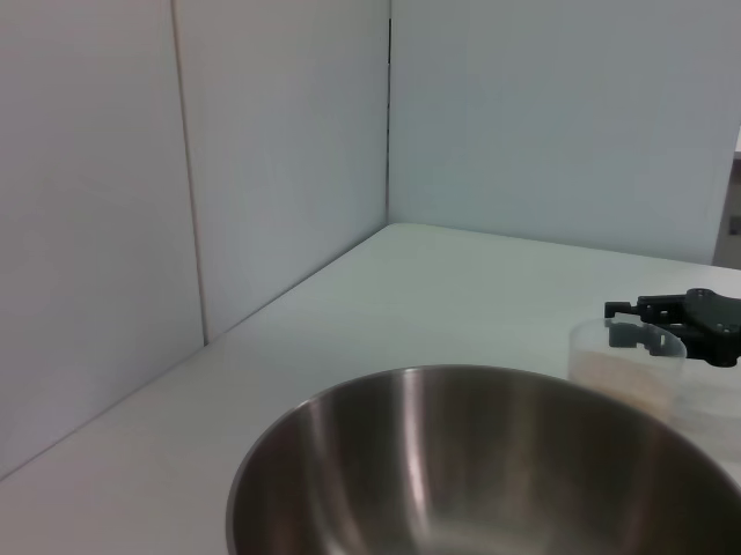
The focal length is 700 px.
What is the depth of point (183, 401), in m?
0.542
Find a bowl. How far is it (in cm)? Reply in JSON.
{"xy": [428, 459], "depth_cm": 41.6}
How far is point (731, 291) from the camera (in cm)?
73.0
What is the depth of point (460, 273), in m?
0.783
